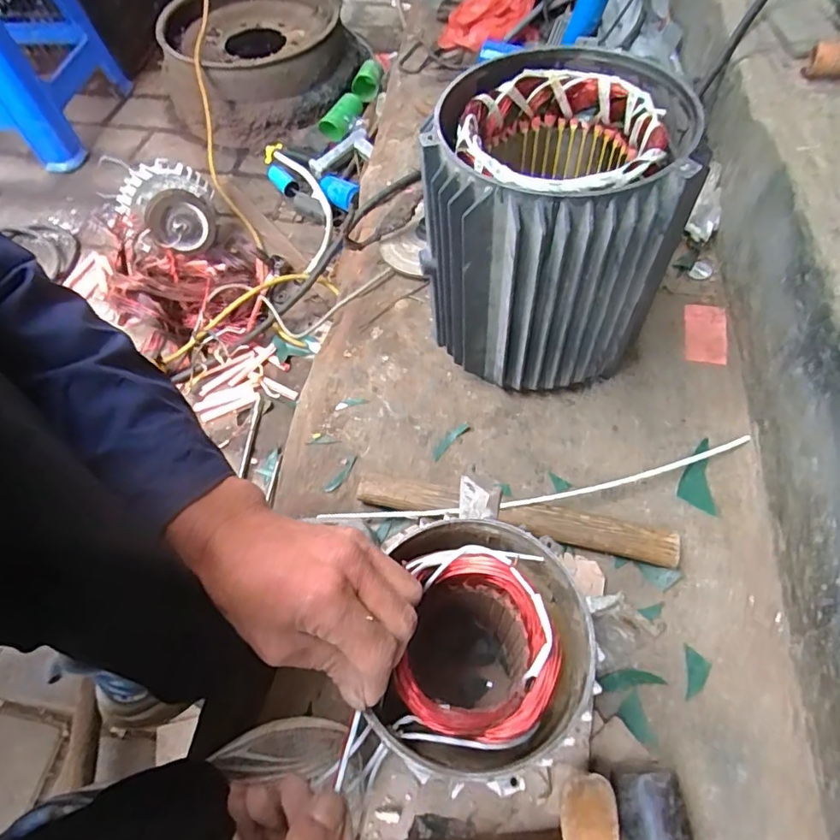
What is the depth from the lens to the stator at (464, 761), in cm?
40.2
